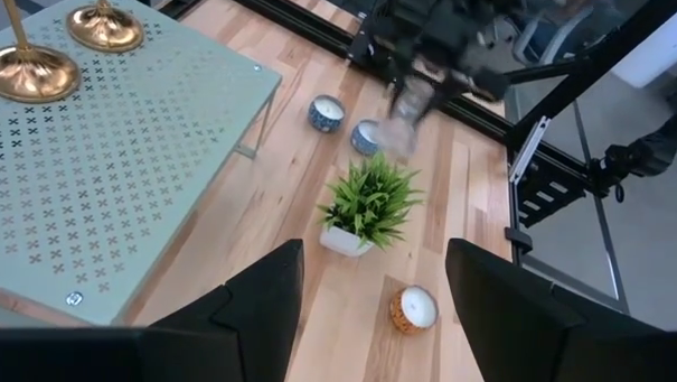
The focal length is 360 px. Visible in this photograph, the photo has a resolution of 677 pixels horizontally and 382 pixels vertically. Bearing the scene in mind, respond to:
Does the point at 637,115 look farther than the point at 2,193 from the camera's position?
Yes

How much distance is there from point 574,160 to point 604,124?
304.6 cm

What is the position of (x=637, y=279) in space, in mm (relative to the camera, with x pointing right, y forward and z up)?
(1912, 2249, -566)

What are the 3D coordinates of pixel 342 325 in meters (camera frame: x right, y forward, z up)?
(0.006, 0.462, -0.172)

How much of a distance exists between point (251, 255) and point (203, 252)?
59mm

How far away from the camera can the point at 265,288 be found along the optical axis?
7.3 cm

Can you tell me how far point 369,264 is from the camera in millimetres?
527

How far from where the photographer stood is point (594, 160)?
0.91 m

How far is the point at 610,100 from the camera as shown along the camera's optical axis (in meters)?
3.67

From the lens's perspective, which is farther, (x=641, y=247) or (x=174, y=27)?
(x=641, y=247)

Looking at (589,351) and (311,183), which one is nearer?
(589,351)

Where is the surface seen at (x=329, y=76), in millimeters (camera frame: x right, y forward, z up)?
(-18, 742, 233)

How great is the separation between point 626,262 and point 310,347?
8.852 feet

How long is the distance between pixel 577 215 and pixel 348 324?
2.53m

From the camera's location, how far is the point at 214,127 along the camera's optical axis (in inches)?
14.35

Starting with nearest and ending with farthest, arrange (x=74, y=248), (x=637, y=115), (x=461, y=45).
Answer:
(x=74, y=248) → (x=461, y=45) → (x=637, y=115)

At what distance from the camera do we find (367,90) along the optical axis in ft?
2.51

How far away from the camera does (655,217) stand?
9.203 ft

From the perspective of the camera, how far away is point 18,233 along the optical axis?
0.25 metres

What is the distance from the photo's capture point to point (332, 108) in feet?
2.09

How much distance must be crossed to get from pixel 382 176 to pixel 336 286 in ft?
0.54

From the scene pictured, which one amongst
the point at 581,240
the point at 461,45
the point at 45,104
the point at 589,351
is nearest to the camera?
the point at 589,351

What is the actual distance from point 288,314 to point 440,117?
2.596ft
